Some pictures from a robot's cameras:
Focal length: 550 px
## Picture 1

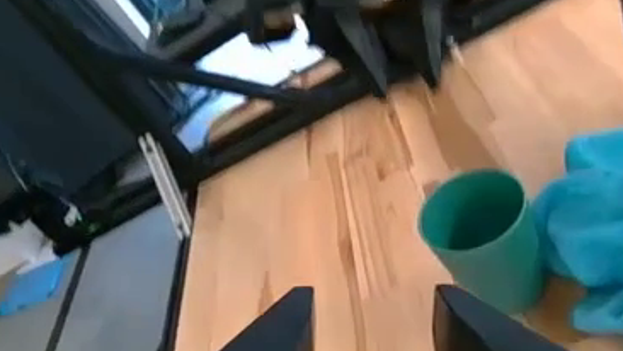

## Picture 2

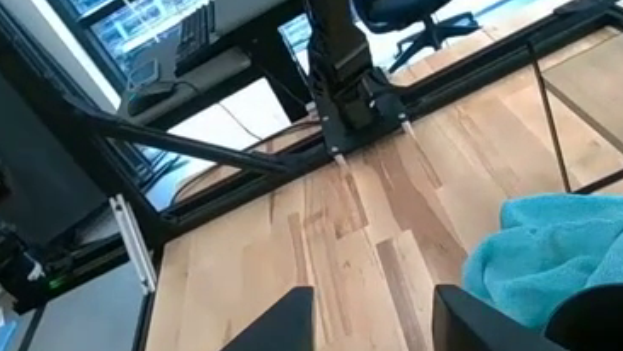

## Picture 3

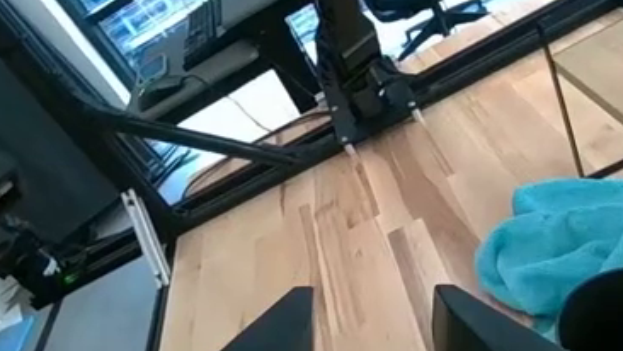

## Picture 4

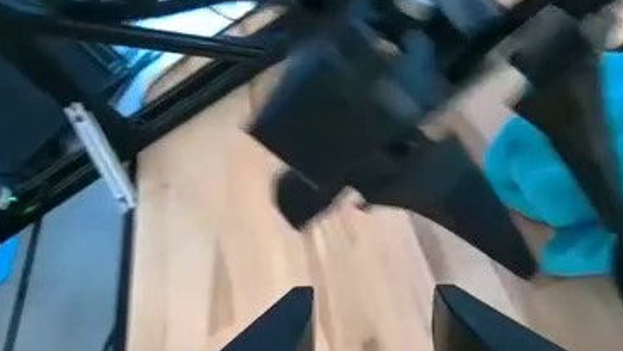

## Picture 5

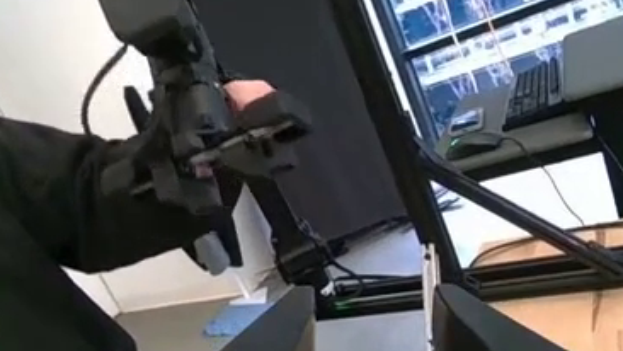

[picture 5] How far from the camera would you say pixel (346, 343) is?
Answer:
33.0 in
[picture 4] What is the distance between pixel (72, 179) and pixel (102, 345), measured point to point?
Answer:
13.0 in
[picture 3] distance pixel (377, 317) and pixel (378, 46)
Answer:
15.5 in
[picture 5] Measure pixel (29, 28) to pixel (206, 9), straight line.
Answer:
43.0 in
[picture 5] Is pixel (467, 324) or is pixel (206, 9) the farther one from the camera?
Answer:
Pixel (206, 9)
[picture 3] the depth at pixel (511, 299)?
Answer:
17.8 in
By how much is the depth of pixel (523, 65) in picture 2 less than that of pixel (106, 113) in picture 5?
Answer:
104.8 in
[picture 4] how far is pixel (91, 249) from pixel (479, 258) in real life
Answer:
90.7 in
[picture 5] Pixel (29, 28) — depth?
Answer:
136.9 in
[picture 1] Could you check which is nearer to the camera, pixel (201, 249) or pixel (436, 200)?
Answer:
Pixel (436, 200)
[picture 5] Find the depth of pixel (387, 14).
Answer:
157.7 in
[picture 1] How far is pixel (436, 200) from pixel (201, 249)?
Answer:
15.6 in
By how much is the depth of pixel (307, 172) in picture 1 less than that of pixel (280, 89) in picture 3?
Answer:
24.1 in
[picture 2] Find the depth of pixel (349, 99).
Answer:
31.4 in
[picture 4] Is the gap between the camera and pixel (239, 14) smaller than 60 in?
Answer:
Yes
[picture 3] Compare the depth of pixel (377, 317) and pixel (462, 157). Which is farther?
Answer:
Pixel (462, 157)
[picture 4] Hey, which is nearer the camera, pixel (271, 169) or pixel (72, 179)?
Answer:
Pixel (271, 169)
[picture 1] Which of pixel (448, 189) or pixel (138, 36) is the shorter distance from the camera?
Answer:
Pixel (448, 189)
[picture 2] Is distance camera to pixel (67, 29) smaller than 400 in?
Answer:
Yes
